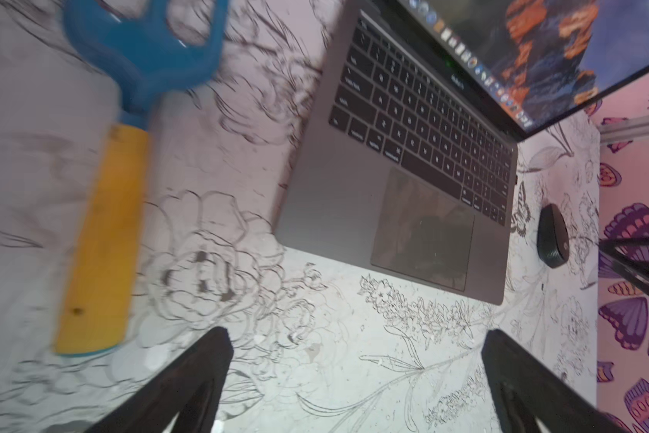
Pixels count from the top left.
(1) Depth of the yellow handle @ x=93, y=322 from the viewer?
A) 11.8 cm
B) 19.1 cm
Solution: A
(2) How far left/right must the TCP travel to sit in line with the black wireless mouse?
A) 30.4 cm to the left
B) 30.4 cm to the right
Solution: B
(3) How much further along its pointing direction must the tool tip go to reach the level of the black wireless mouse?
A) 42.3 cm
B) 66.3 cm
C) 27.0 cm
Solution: C
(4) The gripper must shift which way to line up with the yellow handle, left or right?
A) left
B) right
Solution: A
